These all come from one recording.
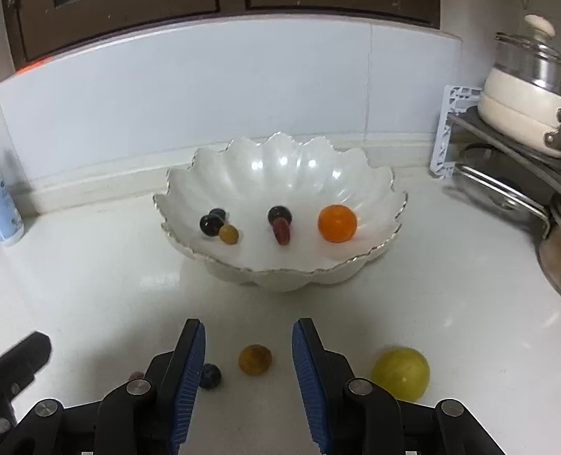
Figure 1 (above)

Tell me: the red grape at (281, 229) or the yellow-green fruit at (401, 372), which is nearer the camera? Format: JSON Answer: {"answer": "yellow-green fruit"}
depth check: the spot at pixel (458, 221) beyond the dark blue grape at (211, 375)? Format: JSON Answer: {"answer": true}
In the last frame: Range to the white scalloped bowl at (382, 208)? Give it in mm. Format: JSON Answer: {"answer_mm": 355}
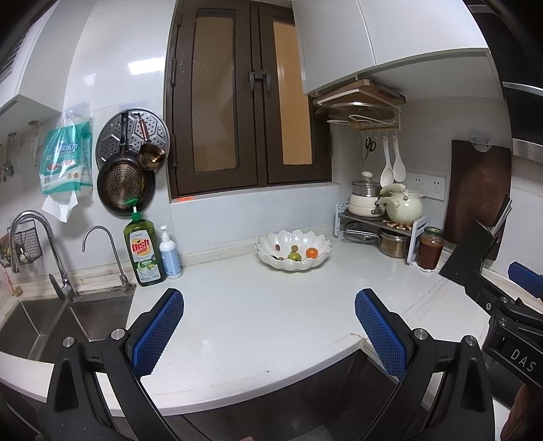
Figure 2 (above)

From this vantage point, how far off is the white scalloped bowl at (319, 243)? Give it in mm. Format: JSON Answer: {"answer_mm": 812}
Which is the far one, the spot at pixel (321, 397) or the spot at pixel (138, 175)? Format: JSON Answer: {"answer": "spot at pixel (138, 175)"}
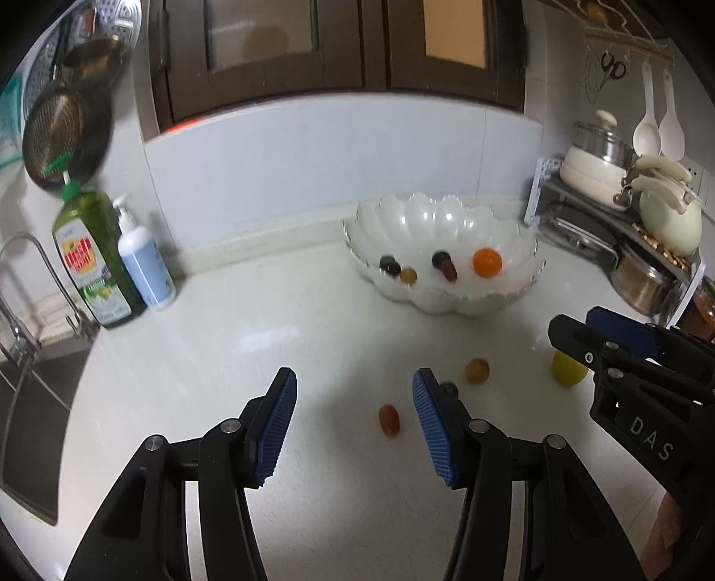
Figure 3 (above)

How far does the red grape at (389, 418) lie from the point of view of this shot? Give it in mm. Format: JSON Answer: {"answer_mm": 224}
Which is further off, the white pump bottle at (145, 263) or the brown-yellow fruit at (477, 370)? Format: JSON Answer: {"answer": "white pump bottle"}
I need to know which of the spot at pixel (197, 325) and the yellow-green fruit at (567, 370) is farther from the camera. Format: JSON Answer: {"answer": "spot at pixel (197, 325)"}
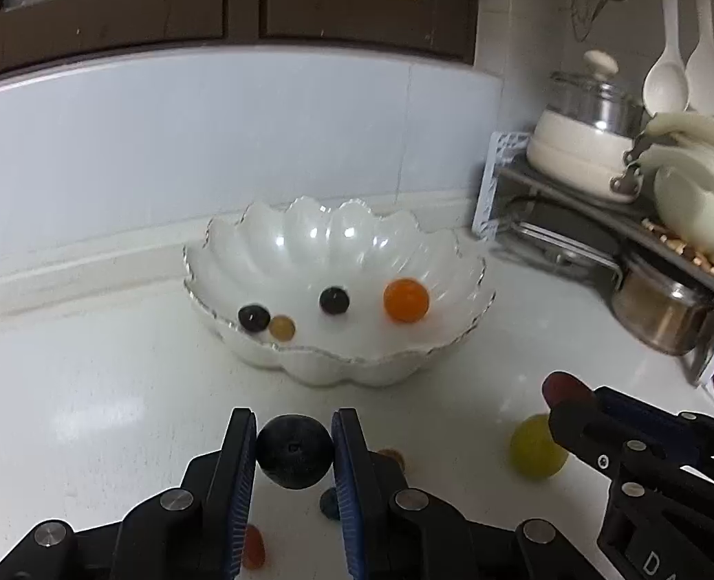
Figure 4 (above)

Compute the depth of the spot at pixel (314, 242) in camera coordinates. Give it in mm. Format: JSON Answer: {"answer_mm": 490}
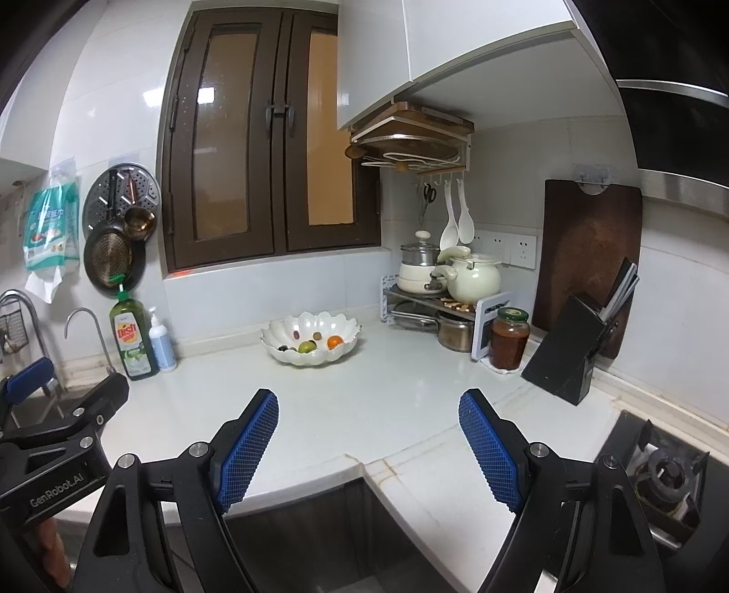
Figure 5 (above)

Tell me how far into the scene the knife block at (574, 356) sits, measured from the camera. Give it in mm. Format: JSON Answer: {"answer_mm": 470}
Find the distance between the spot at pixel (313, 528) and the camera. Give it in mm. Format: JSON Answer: {"answer_mm": 413}
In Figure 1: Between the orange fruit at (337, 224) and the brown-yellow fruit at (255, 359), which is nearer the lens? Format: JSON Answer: {"answer": "brown-yellow fruit"}
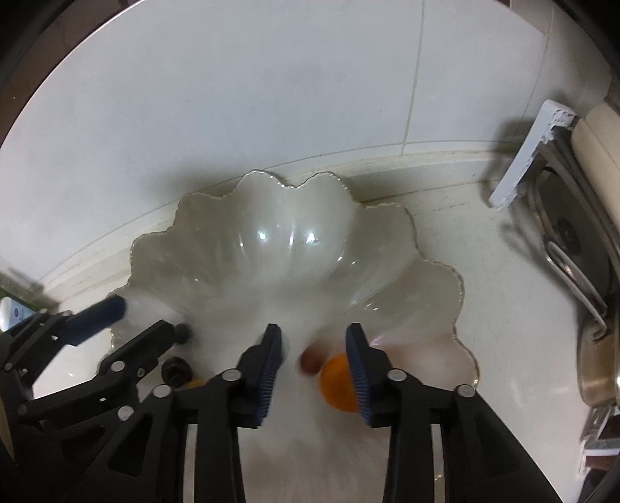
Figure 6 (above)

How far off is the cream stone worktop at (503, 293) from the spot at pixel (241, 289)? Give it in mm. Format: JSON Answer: {"answer_mm": 271}
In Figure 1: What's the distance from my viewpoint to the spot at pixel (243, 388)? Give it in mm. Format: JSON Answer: {"answer_mm": 235}
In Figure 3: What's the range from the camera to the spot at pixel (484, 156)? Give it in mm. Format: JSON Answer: {"answer_mm": 447}
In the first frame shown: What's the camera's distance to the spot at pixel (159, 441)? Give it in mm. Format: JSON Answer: {"answer_mm": 58}
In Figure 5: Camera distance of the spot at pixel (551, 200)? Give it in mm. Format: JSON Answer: {"answer_mm": 553}
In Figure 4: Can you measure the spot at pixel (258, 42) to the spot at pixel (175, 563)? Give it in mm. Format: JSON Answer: {"answer_mm": 523}
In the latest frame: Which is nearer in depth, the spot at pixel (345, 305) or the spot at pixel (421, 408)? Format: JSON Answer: {"answer": "spot at pixel (421, 408)"}
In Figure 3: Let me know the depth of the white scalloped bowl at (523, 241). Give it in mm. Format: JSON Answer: {"answer_mm": 358}
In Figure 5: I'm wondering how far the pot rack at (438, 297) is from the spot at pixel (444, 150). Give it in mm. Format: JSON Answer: {"answer_mm": 426}
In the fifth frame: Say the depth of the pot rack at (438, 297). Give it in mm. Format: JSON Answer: {"answer_mm": 820}
